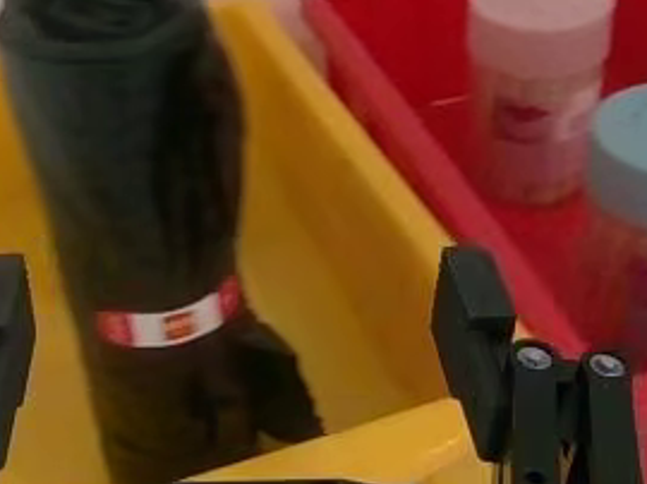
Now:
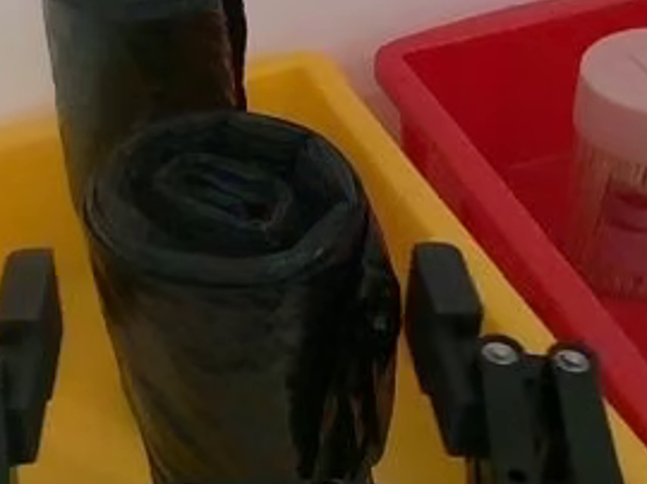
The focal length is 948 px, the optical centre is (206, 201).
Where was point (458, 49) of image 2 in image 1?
out of view
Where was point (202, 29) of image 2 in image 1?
out of view
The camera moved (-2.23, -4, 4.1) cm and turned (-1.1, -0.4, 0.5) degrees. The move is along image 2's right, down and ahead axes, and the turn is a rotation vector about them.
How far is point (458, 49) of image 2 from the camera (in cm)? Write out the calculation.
Match in image 1: out of view, so can't triangulate
Estimated depth ≈ 35.7 cm
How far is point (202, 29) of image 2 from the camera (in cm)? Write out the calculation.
Match in image 1: out of view, so can't triangulate
Estimated depth ≈ 21.5 cm
